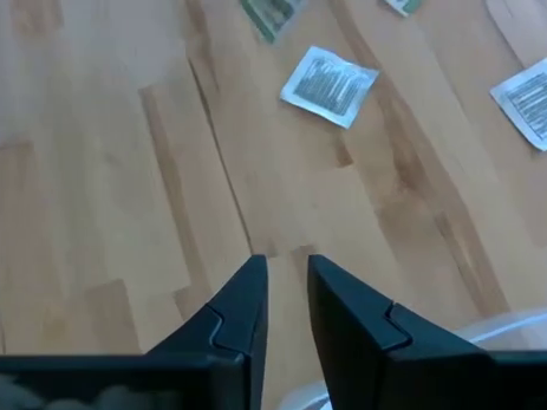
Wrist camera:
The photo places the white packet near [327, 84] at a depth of 28.4 centimetres.
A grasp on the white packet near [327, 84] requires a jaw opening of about 5.5 centimetres.
